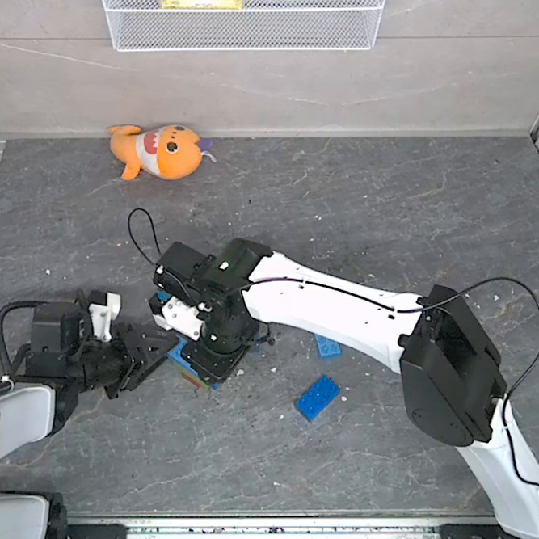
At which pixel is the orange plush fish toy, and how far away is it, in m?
(172, 153), 1.085 m
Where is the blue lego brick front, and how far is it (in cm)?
(318, 396), 86.8 cm
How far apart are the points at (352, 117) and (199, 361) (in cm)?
67.2
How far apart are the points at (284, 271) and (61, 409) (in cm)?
31.0
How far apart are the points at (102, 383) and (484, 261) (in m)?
0.69
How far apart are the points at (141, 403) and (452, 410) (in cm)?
51.2
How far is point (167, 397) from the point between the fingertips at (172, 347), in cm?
7.8
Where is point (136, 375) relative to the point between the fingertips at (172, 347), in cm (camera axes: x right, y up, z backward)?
-4.2, -1.8, 7.6
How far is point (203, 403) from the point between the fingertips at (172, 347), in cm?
9.6
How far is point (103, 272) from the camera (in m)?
1.03
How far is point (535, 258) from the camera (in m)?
1.05
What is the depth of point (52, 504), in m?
0.66
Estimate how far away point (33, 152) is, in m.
1.21
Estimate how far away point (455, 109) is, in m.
1.23
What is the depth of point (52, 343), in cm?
72.4
